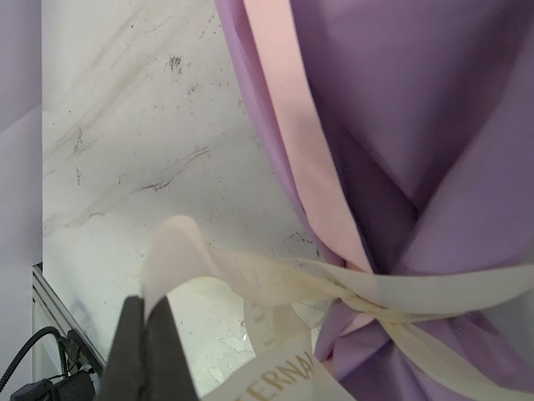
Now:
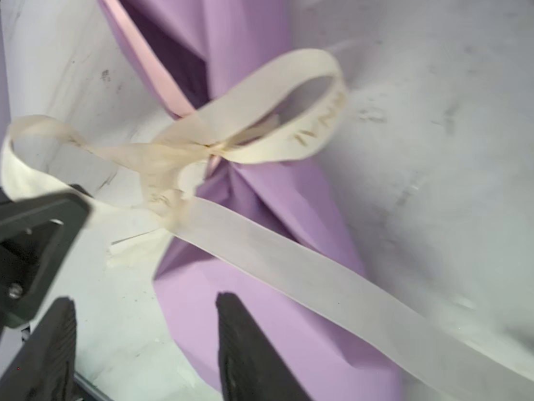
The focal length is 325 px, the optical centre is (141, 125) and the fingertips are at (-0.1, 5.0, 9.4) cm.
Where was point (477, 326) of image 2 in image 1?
out of view
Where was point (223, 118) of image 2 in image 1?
[412, 295]
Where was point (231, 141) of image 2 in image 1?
[407, 316]
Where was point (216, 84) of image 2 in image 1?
[425, 252]
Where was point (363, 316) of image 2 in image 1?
out of view
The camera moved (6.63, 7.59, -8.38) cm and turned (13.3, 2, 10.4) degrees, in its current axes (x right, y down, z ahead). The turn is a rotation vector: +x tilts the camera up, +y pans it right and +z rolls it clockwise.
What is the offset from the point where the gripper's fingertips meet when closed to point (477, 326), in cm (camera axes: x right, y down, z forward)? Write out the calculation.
Match in image 1: out of view, so can't triangulate
Depth ≈ 16.2 cm
Right of the camera ≈ 16.8 cm
Down from the camera ≈ 9.4 cm
From the fingertips = (right, down, depth) - fingertips = (16.8, 9.4, 16.2) - (-0.1, 5.0, 9.4) = (16.9, 4.4, 6.8) cm
Between the fingers? no
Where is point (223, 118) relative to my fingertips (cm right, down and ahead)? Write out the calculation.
Match in image 1: (412, 295)
Lens distortion: small
With the camera's turn undone = (412, 295) rotated by (-13.3, -2, -10.4) degrees = (466, 337)
Parallax in x = 466 - 223 = 243 px
Pixels from centre = 466 - 141 = 325 px
Depth = (focal length * move right - pixels from centre * move ahead) / parallax = (325 * 6.63 - 325 * (-8.38)) / 243 = (2154.75 - (-2723.5)) / 243 = 4878.25 / 243 = 20.1 cm
Right of the camera = (x - centre x) * depth / focal length = (223 - 141) * 20.1 / 325 = 5.1 cm
Down from the camera = (y - centre y) * depth / focal length = (118 - 125) * 20.1 / 325 = -0.4 cm
From the fingertips = (right, down, depth) - fingertips = (5.1, -0.4, 20.1) - (-0.1, 5.0, 9.4) = (5.2, -5.4, 10.7) cm
Between the fingers? no
